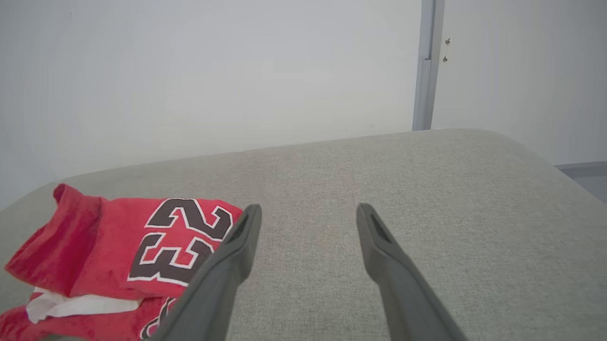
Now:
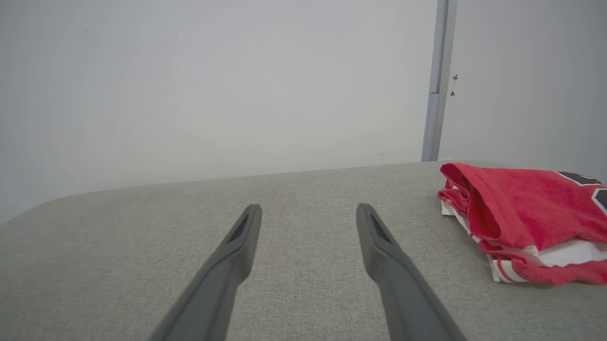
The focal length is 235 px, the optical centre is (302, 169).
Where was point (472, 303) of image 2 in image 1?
[431, 264]
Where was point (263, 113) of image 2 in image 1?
[250, 88]
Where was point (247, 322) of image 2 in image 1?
hidden
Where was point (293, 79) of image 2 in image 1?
[278, 50]
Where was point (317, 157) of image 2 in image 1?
[308, 131]
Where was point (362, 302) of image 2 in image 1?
[327, 264]
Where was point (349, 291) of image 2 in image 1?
[317, 254]
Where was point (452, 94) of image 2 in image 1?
[445, 59]
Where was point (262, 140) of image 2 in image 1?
[250, 116]
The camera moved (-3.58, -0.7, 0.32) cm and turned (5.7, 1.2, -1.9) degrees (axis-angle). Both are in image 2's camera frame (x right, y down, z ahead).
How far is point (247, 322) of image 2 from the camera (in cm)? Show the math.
In image 1: hidden, so can't triangulate
Estimated depth ≈ 19.6 cm
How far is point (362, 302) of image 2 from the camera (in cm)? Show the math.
In image 1: (327, 264)
Lens distortion: small
Without the rotation = (327, 264) rotated by (-5.7, -1.2, 1.9) degrees = (319, 293)
Parallax in x = 319 - 362 = -43 px
Pixels from centre = 319 - 302 = 17 px
Depth = (focal length × move right - pixels from centre × move ahead) / parallax = (235 × (-3.58) - 17 × 0.32) / (-43) = (-841.3 - 5.44) / (-43) = -846.74 / (-43) = 19.7 cm
